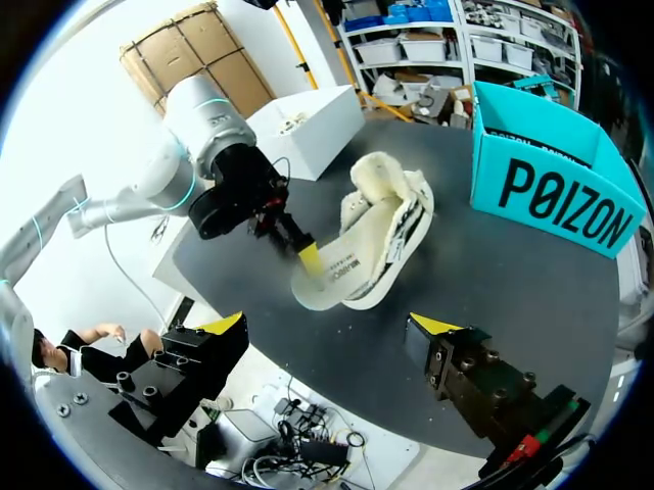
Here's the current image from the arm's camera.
**Question:** Give me the range from the camera to the spot at (329,70).
**Answer:** 1674 mm

**Question:** From the camera, how far is the spot at (468,112)?
**Answer:** 1317 mm

**Question:** From where this photo was taken, how far away is the spot at (367,167)?
**Answer:** 285 mm

